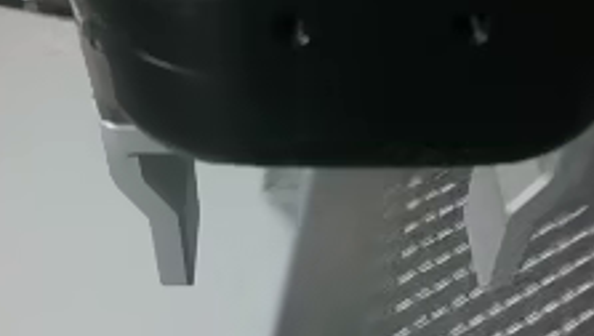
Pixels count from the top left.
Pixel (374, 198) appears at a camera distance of 490 millimeters.
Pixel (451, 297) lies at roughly 441 millimeters from the camera.
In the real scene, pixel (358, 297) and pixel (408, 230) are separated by 62 millimeters, point to point.
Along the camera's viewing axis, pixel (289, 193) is 505 millimeters out.
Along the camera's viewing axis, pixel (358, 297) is 433 millimeters out.
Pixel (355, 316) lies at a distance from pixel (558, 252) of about 136 millimeters.
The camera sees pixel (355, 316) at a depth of 424 millimeters.
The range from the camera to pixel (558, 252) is 476 millimeters.
